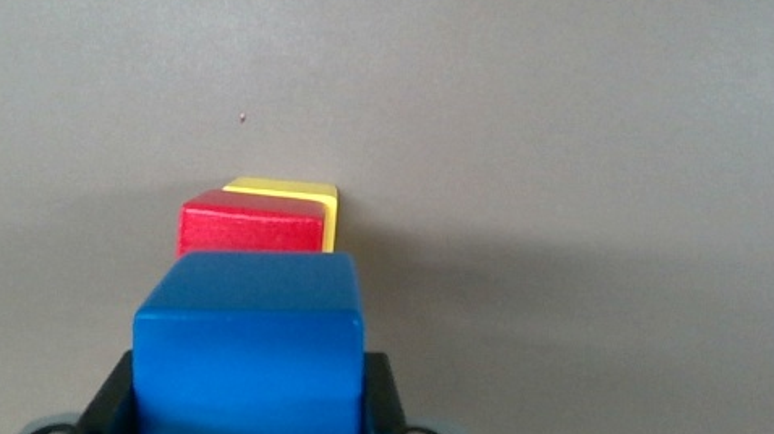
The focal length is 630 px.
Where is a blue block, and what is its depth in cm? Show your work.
Position in the image: (248, 339)
Edges: (135, 389), (361, 389)
Size in the image = 361 − 135 = 226 px
Real size ≈ 4.8 cm
Depth = focal length × real size ÷ size in the image = 630 × 4.8 ÷ 226 = 13.4 cm
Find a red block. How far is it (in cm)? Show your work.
Position in the image: (219, 221)
Edges: (181, 223), (325, 218)
Size in the image = √((325 − 181)² + (223 − 218)²) = 144 px
Real size ≈ 4.8 cm
Depth = focal length × real size ÷ size in the image = 630 × 4.8 ÷ 144 = 21.0 cm
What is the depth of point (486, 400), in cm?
30.9
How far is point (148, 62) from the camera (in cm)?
30.7
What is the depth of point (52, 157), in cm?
31.2
